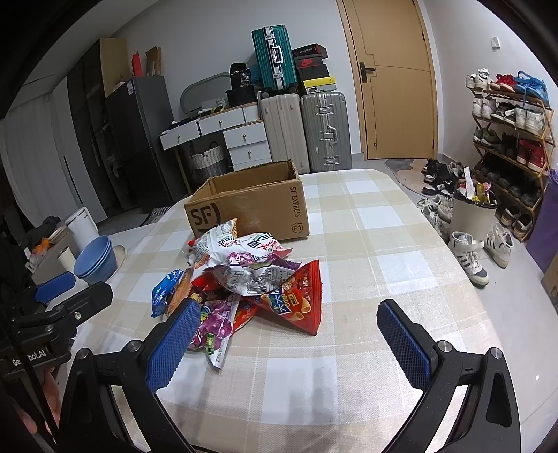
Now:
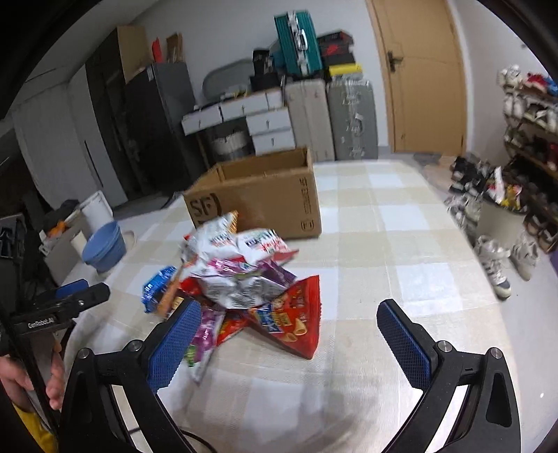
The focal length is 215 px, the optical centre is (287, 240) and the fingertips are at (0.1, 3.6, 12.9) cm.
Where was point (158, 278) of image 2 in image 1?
[166, 281]
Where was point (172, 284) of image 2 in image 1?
[181, 286]
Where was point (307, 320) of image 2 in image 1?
[311, 299]
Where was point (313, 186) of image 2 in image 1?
[302, 194]
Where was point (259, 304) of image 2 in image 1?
[270, 289]
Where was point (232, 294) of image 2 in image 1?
[247, 282]
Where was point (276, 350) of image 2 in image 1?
[283, 332]
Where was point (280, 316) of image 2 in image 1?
[289, 297]
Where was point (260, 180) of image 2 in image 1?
[255, 190]
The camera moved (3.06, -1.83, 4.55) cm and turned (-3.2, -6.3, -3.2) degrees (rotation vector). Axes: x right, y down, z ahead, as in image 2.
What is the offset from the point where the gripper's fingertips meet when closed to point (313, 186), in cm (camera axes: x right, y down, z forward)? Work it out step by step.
Same point in image 1: (302, 194)
Lens distortion: small
Corrected for the turn = (302, 194) rotated by (3.2, 6.3, 3.2) degrees = (329, 182)
Parallax in x = 329 - 313 = 16 px
Pixels from centre = 329 - 287 = 42 px
Depth = (focal length · move right - pixels from centre · move ahead) / parallax = (215 · 3.06 - 42 · 4.55) / 16 = (657.9 - 191.1) / 16 = 466.8 / 16 = 29.2 cm
Right of the camera ≈ 3.6 cm
Down from the camera ≈ -7.5 cm
Offset = (right, down, depth) - fingertips = (3.6, -7.5, 29.2) - (0.1, 3.6, 12.9) = (3.5, -11.1, 16.3) cm
Between the fingers? no
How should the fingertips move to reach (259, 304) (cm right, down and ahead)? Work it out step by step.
Same point in image 1: (270, 289)
Lens distortion: small
Corrected for the turn = (270, 289) rotated by (3.2, 6.3, 3.2) degrees = (291, 276)
Parallax in x = 291 - 259 = 32 px
Pixels from centre = 291 - 287 = 4 px
Depth = (focal length · move right - pixels from centre · move ahead) / parallax = (215 · 3.06 - 4 · 4.55) / 32 = (657.9 - 18.2) / 32 = 639.7 / 32 = 20.0 cm
Right of the camera ≈ -2.7 cm
Down from the camera ≈ 6.1 cm
Offset = (right, down, depth) - fingertips = (-2.7, 6.1, 20.0) - (0.1, 3.6, 12.9) = (-2.8, 2.5, 7.1) cm
Between the fingers? no
